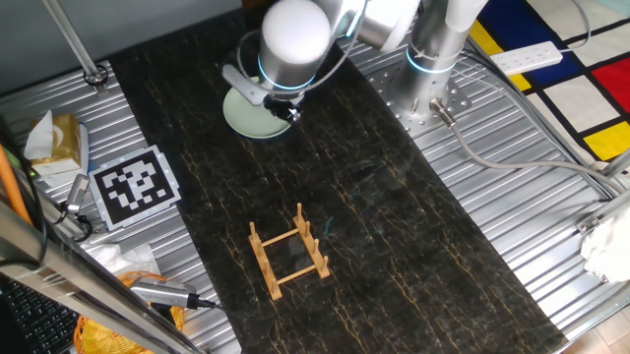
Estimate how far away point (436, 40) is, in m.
0.994
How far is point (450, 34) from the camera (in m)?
0.972
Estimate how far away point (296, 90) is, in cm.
76.9
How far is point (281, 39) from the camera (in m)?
0.599
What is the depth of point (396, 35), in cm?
70.0
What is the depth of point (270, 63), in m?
0.673
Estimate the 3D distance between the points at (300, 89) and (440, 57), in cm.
42.8
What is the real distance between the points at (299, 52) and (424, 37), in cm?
50.3
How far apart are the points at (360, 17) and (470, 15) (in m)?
0.350
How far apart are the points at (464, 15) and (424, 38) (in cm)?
11.2
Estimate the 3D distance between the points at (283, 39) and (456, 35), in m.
0.527
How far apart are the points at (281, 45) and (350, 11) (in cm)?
13.9
